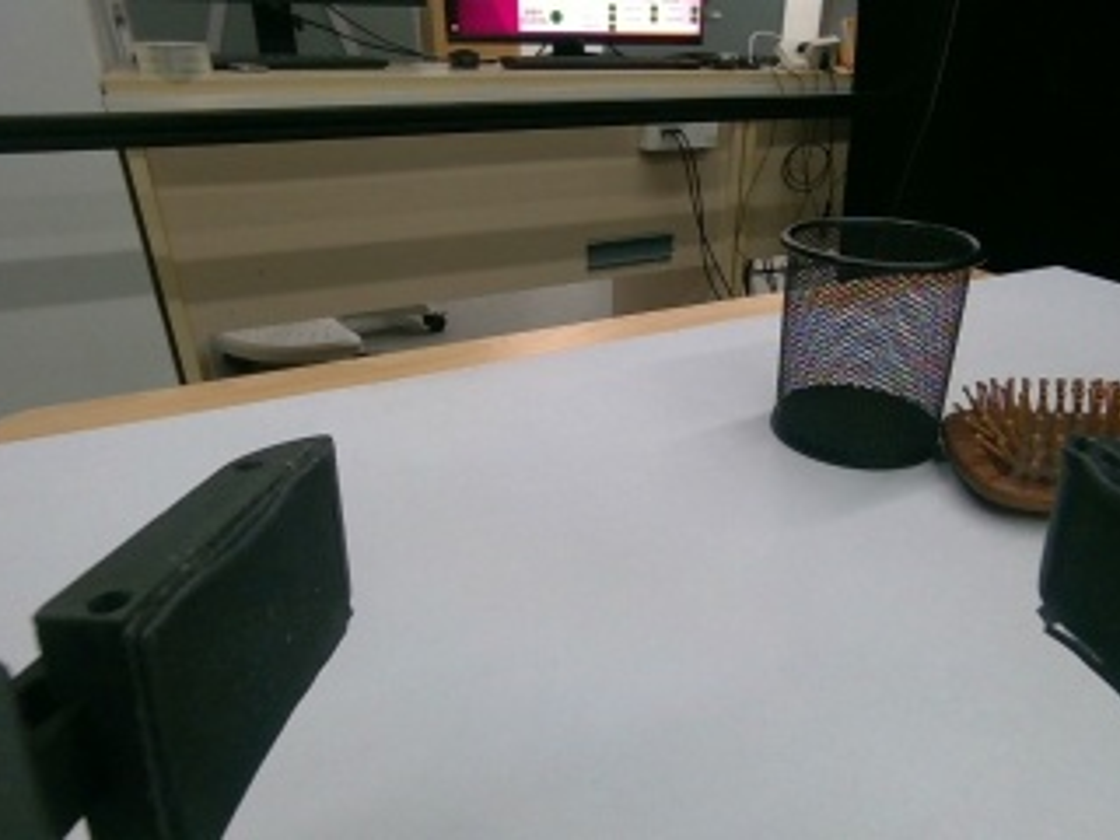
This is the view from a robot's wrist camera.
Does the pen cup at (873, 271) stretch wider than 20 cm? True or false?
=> false
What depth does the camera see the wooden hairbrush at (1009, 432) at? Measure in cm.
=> 33.3 cm
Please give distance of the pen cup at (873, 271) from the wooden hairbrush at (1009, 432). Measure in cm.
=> 9.8 cm
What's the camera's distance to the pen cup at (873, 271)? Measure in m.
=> 0.310 m
